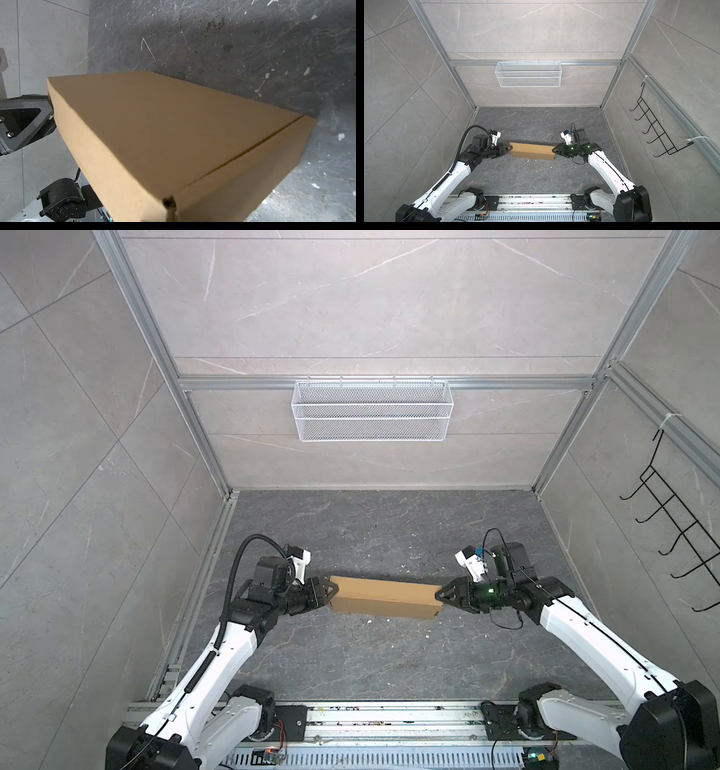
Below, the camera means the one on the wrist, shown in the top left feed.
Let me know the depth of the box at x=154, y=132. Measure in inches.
It's about 4.8 in away.
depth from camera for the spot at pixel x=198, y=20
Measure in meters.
0.282 m from the camera.
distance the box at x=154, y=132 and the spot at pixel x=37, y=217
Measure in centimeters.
Roughly 46.4 cm.
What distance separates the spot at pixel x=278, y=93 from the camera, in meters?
0.198 m.
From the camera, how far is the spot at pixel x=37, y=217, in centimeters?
That's 40.6 cm.
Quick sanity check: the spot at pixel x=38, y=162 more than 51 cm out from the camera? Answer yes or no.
yes
